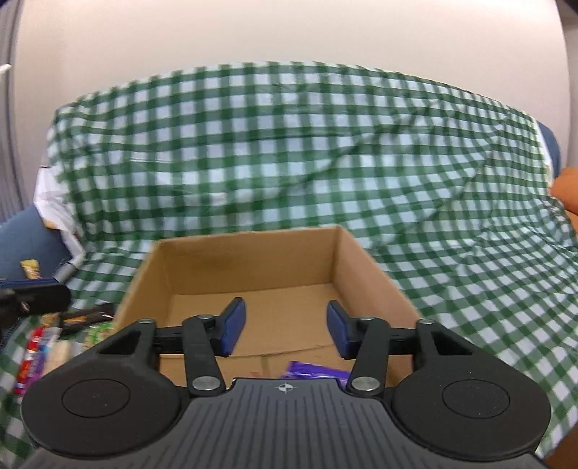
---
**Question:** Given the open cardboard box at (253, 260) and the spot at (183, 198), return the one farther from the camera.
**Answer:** the spot at (183, 198)

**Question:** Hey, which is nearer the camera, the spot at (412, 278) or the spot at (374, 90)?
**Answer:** the spot at (412, 278)

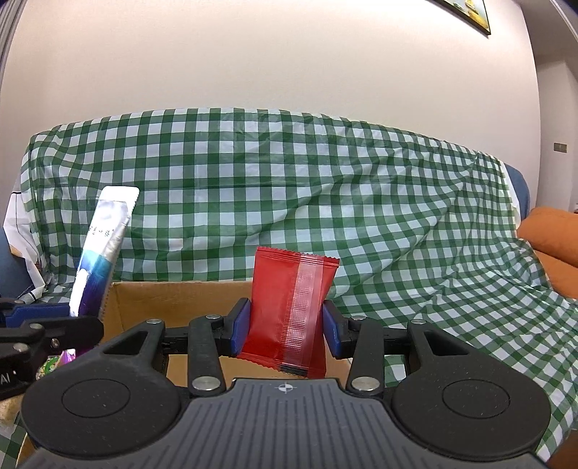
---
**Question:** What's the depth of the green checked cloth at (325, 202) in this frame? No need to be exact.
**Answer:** 670 millimetres

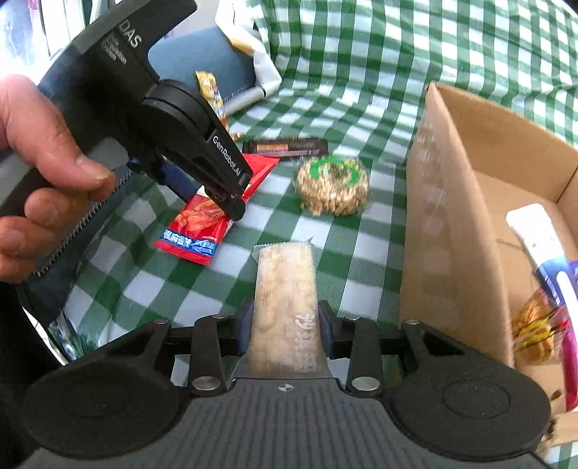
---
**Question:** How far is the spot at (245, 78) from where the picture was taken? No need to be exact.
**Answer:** 466 millimetres

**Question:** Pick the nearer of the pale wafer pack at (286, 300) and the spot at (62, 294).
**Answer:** the pale wafer pack at (286, 300)

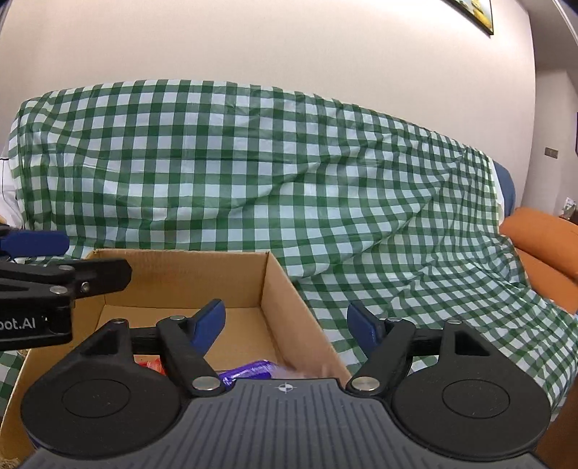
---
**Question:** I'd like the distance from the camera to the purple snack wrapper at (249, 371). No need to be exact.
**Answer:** 276 millimetres

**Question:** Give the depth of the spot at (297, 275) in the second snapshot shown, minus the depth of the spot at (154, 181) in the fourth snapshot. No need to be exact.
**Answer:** -413 millimetres

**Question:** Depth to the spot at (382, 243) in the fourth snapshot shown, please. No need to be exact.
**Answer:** 715 millimetres

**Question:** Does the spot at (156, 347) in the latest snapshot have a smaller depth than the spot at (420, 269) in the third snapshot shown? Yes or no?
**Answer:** yes

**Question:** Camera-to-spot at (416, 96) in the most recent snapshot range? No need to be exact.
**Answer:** 838 millimetres

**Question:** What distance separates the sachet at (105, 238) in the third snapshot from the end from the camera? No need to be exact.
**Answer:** 137 millimetres

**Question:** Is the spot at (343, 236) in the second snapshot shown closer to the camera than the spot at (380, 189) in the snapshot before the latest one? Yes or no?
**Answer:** no

